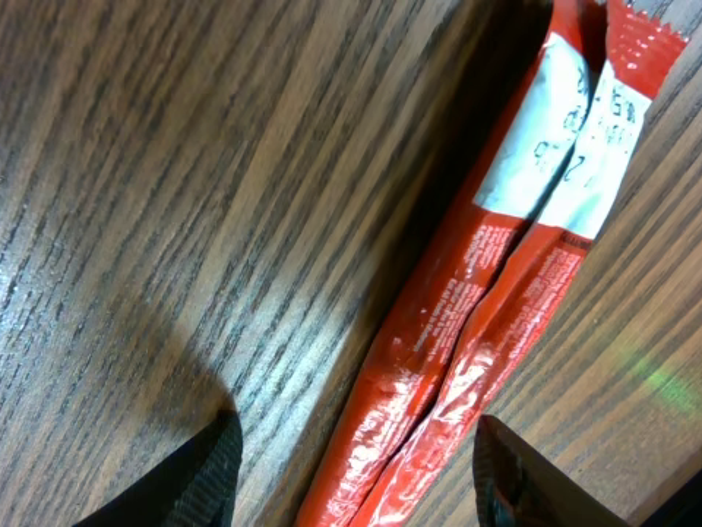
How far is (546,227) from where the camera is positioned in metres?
0.074

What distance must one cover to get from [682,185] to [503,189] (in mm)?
60

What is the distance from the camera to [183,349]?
3.24 inches

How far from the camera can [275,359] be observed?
0.090 meters

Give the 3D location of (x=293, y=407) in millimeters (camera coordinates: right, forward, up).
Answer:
(-12, 98, -30)

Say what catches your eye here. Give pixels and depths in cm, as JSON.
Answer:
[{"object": "red sachet", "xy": [505, 278], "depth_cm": 7.9}]

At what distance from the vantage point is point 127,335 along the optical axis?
0.077 m

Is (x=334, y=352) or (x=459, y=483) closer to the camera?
(x=334, y=352)

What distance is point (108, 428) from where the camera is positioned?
86 millimetres

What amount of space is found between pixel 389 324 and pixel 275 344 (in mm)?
21

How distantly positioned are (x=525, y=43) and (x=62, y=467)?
10.9 cm

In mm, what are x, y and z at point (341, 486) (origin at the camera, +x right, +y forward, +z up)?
(-2, 100, -47)

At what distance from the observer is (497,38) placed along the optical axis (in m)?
0.071

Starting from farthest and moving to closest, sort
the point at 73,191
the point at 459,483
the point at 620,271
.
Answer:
the point at 459,483, the point at 620,271, the point at 73,191

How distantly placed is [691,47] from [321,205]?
0.073 metres

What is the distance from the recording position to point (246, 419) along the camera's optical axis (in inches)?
3.77

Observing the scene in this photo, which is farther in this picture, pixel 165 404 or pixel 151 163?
pixel 165 404

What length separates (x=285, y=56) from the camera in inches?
2.49
